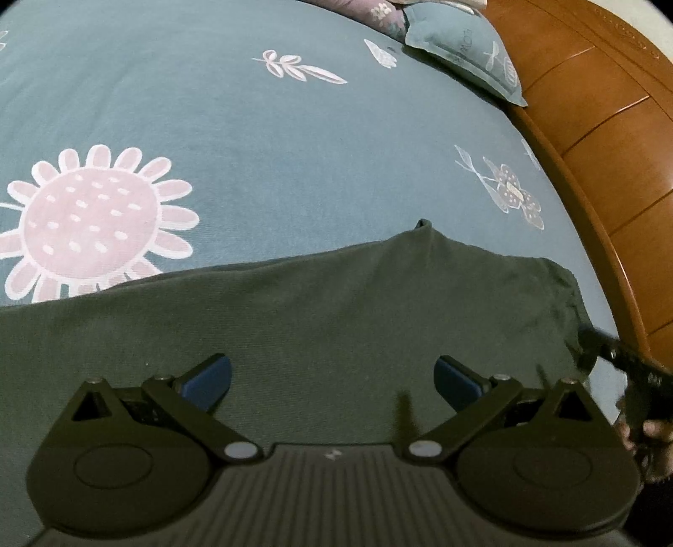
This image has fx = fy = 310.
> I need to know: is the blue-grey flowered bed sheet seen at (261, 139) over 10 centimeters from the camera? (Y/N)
Y
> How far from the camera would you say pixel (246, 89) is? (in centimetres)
25.8 centimeters
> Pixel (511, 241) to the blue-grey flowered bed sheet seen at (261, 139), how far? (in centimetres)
32.6 centimeters
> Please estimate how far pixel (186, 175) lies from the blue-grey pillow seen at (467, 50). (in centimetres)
78.8 centimeters
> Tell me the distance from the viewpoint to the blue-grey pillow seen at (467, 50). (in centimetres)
58.0 centimeters
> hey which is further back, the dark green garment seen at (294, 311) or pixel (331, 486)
The dark green garment seen at (294, 311)
